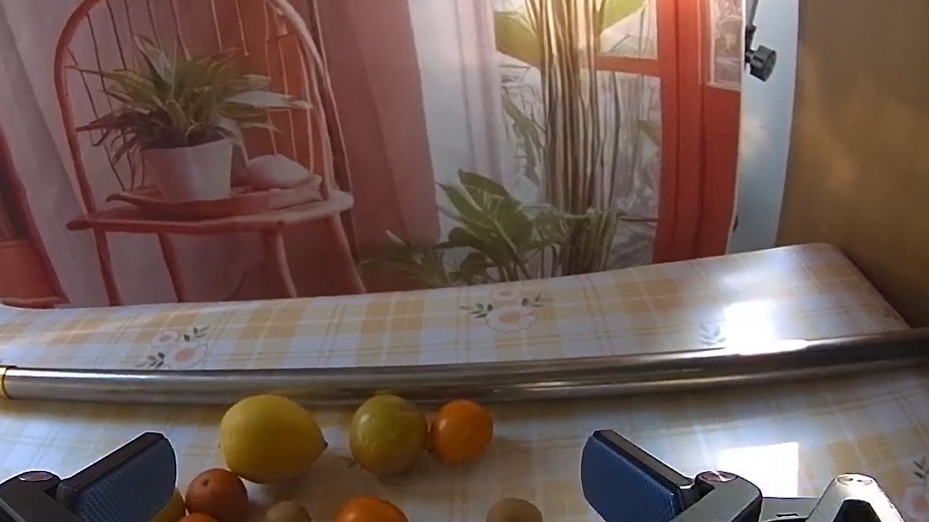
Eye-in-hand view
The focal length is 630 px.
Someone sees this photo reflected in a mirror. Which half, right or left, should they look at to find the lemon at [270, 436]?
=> Right.
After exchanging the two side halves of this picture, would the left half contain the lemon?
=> No.
